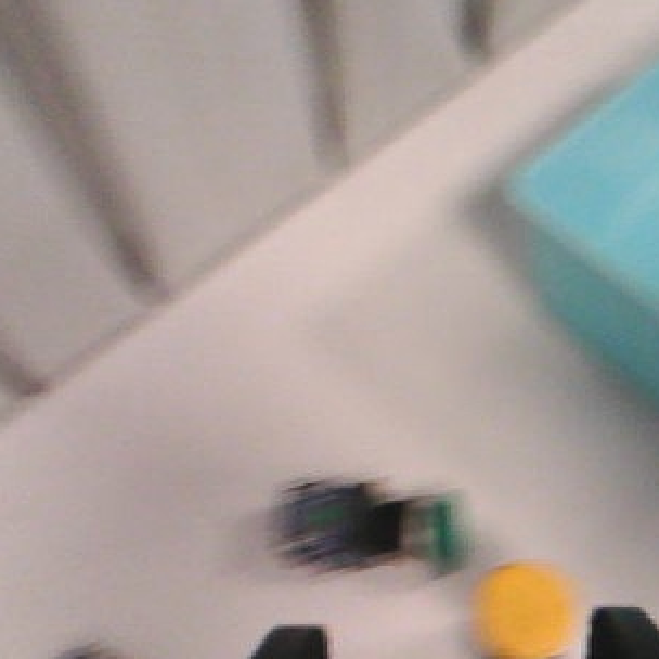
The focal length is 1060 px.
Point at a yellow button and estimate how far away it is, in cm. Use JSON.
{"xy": [521, 603], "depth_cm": 39.7}
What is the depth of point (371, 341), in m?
0.539
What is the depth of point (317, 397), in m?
0.525
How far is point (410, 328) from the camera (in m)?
0.542
